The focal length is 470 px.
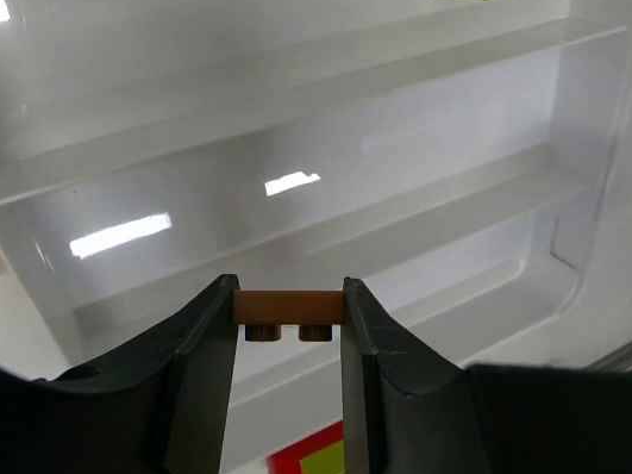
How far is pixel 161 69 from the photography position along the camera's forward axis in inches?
6.34

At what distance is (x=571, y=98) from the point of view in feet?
0.806

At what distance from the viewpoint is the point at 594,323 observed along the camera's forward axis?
0.413m

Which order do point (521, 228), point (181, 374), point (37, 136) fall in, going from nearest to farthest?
1. point (181, 374)
2. point (37, 136)
3. point (521, 228)

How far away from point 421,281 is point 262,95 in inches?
5.90

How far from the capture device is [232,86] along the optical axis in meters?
0.175

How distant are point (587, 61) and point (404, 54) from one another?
10.2cm

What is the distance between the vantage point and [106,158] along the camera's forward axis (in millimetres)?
149

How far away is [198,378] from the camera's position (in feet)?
0.303

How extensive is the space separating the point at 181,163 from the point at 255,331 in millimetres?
80

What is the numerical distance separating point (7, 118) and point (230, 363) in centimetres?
10.7

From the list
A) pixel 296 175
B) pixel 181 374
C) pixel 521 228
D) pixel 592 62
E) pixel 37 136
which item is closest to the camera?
pixel 181 374

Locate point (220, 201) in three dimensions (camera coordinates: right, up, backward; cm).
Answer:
(-4.0, 1.5, -19.5)

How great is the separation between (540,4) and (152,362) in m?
0.235

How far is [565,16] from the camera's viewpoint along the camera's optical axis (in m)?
0.230

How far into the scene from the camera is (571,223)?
0.274 meters

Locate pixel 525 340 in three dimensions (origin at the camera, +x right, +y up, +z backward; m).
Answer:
(0.165, -0.081, -0.371)

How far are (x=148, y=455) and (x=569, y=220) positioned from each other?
275 mm

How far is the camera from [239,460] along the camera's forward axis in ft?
0.753

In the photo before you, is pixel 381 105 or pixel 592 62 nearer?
pixel 381 105

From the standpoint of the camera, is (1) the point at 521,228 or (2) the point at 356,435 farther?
(1) the point at 521,228

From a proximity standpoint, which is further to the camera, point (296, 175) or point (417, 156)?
point (417, 156)

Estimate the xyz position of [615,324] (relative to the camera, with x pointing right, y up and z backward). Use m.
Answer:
(0.276, -0.081, -0.435)
